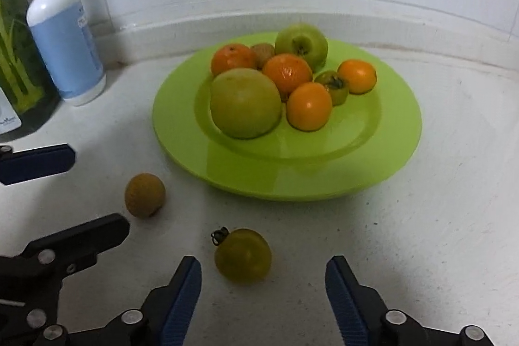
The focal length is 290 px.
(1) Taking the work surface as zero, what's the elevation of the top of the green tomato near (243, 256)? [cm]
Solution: 2.6
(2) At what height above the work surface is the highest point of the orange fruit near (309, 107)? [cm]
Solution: 3.5
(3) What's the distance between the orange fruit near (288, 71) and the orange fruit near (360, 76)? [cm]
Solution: 6.6
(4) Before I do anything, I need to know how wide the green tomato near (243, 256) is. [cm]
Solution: 2.9
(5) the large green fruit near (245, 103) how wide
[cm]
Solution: 4.9
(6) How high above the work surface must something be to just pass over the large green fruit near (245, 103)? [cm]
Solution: 5.1
